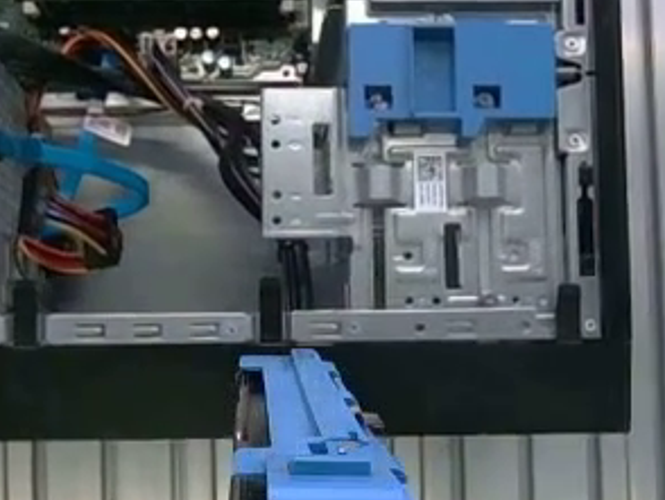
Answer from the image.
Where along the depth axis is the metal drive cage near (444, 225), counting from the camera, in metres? ~0.363 m
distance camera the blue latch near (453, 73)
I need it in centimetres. ~36.4 cm
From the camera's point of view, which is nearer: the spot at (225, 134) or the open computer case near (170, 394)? the open computer case near (170, 394)
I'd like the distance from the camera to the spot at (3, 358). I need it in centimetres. ~33.0 cm
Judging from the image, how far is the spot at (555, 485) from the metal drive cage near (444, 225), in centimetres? ~23.0 cm
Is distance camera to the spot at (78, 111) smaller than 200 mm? no
